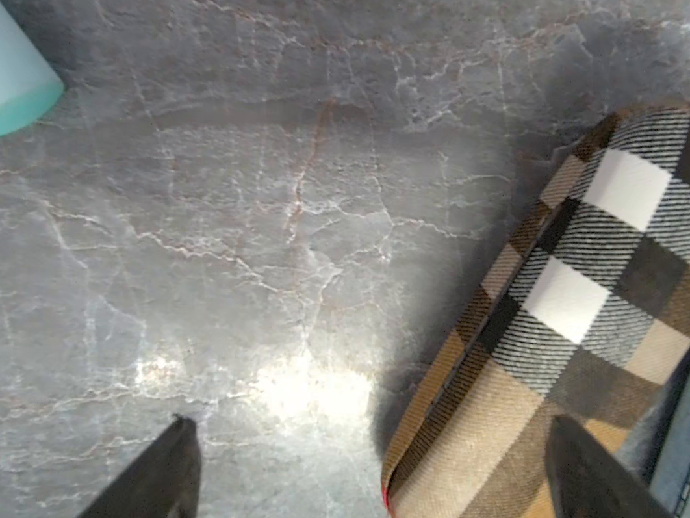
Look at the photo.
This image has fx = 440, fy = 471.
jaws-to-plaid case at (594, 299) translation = right by 6 cm; up by 1 cm; forward by 3 cm
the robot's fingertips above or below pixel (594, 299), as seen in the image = below
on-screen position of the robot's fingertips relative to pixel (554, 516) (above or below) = above
